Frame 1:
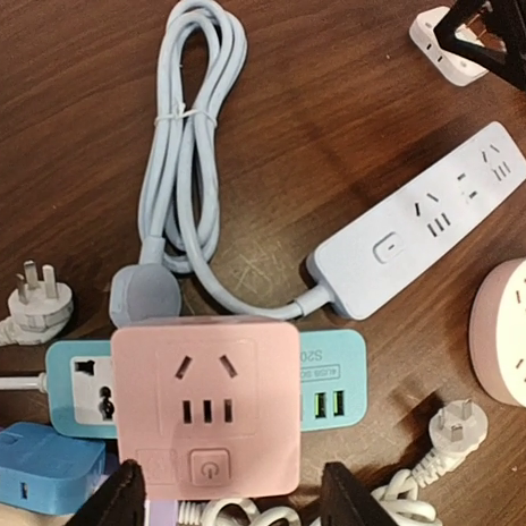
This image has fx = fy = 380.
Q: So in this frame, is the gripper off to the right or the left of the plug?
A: Left
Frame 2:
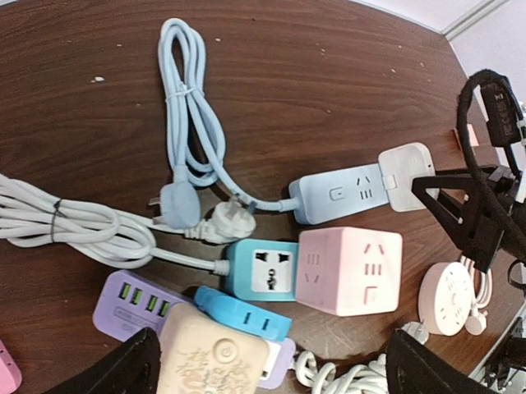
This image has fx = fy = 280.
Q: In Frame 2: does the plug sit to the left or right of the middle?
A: Right
